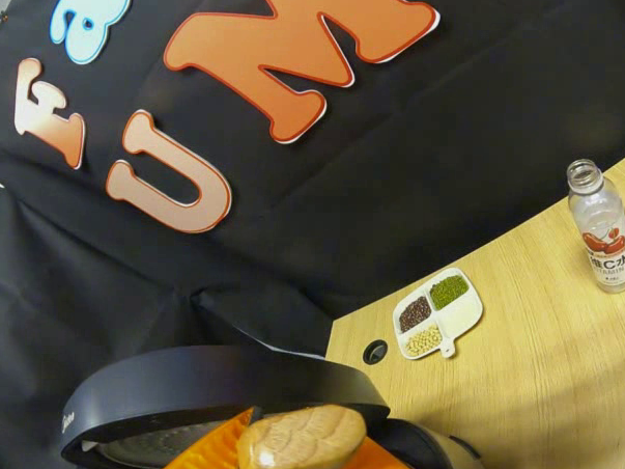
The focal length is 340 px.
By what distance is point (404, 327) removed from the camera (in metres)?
0.575

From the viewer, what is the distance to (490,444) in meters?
0.274

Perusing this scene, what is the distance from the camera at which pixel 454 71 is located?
0.422 m

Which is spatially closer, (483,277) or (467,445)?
(467,445)

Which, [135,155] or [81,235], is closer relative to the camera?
[135,155]

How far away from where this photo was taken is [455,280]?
0.563 meters

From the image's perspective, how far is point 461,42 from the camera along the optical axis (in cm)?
38.5

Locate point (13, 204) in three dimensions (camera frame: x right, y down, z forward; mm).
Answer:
(-911, -133, 720)

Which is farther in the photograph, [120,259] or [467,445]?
[120,259]

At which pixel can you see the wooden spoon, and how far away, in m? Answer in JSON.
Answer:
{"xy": [299, 449], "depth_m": 0.077}

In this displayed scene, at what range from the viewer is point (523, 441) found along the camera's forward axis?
9.64 inches

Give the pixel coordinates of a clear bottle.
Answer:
(602,229)

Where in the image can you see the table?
(595,379)

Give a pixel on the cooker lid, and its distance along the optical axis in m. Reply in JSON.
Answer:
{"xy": [223, 384], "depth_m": 0.126}

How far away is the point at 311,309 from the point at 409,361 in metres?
0.439

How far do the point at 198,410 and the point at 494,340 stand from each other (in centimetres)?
43.7

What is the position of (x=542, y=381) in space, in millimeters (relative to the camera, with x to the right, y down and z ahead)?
(286, 188, 293)

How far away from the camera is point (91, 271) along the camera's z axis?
32.23 inches

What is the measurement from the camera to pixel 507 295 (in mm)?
455

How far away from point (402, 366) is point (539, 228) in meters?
0.365

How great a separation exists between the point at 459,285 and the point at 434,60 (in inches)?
16.62
